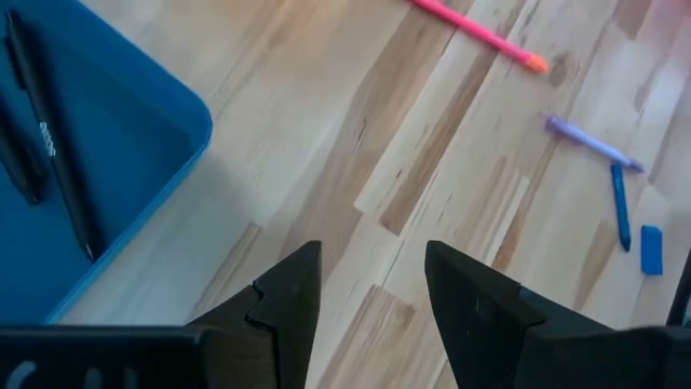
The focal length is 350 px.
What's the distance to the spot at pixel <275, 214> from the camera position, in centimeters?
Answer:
Approx. 24.1 cm.
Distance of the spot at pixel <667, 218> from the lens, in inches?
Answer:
Approx. 14.7 in.
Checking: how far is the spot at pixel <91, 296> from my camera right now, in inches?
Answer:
Approx. 8.0 in.
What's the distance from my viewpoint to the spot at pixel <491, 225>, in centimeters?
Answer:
Approx. 30.0 cm.
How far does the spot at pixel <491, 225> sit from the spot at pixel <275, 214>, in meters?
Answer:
Approx. 0.183 m.
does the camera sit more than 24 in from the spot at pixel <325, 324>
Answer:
No.
